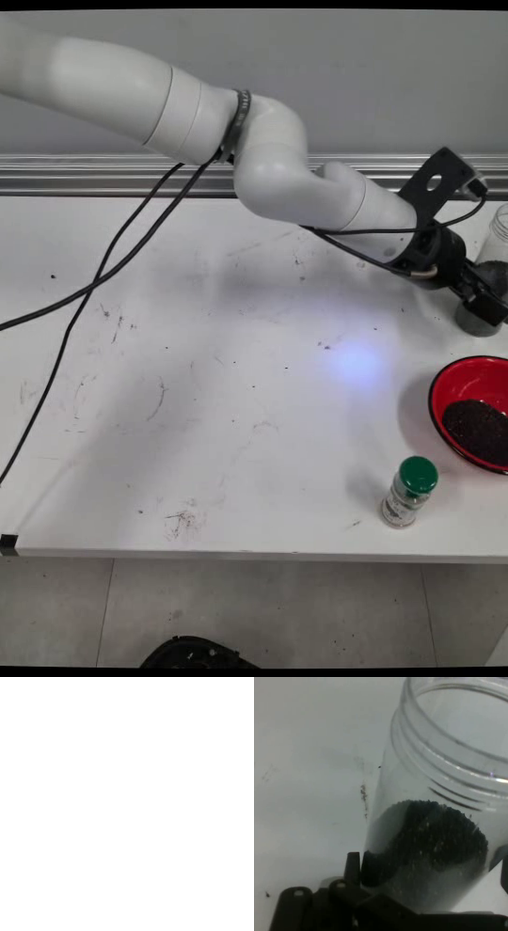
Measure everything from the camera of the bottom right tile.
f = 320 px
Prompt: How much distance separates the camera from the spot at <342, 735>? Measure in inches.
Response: 13.8

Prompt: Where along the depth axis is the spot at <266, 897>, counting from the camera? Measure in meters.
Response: 0.234

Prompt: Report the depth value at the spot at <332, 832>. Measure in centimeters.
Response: 27.5

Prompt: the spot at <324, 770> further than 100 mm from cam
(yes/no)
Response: yes

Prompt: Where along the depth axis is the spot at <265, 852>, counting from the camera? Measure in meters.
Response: 0.256

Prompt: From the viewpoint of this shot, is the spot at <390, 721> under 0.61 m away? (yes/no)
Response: yes

